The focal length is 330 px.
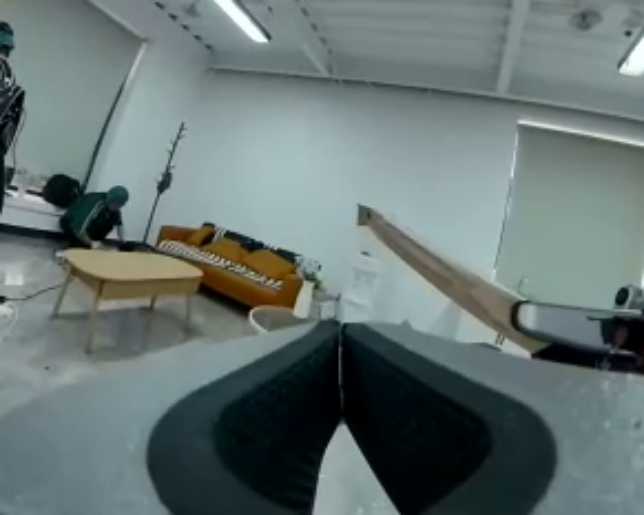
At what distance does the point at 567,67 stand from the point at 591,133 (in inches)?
34.12

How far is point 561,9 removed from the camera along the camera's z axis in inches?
64.10

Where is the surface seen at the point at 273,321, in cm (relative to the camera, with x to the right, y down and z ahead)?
(-31.5, 42.4, 224.5)

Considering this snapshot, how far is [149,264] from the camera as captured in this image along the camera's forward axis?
232.6cm

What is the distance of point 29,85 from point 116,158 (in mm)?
1350

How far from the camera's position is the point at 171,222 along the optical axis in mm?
4492

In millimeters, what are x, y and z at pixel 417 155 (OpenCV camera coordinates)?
(1030, -1065, 3381)

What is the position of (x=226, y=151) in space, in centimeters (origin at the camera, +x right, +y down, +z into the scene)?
(-128.5, -136.6, 420.5)

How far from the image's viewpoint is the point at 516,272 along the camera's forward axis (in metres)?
3.111

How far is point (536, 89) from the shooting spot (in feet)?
8.770

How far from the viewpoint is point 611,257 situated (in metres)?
2.788

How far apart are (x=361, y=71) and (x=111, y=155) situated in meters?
3.239

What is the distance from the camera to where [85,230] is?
320.1 centimetres

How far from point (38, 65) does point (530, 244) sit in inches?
213.66

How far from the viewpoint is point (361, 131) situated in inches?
140.86

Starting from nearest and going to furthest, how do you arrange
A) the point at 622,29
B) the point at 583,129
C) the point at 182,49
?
the point at 622,29, the point at 583,129, the point at 182,49

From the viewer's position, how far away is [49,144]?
3067 millimetres

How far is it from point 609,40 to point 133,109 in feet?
16.742

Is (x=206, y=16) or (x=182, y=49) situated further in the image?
(x=182, y=49)

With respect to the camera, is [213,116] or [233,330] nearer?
[233,330]

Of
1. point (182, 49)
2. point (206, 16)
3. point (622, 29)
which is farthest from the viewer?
point (182, 49)

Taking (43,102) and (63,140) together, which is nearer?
(43,102)

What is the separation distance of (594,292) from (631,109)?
1.895m
